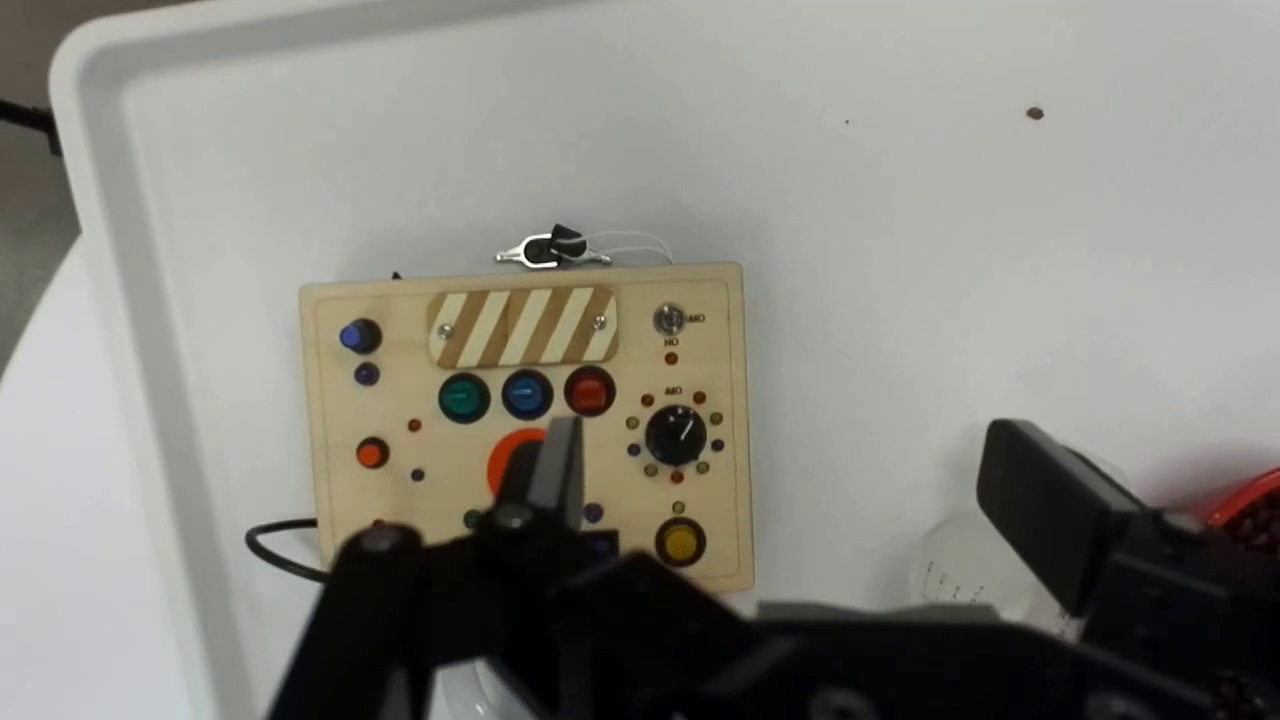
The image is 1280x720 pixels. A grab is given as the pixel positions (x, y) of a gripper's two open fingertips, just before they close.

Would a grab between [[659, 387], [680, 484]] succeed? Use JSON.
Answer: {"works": true}

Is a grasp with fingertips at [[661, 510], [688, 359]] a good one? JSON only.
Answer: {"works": true}

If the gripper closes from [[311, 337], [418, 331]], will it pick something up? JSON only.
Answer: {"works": true}

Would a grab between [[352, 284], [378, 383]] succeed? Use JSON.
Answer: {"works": true}

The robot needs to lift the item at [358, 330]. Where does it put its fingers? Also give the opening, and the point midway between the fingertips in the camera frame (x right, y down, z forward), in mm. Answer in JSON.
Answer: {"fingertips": [[330, 347], [398, 324]], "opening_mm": 32, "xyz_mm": [-121, -11, 322]}

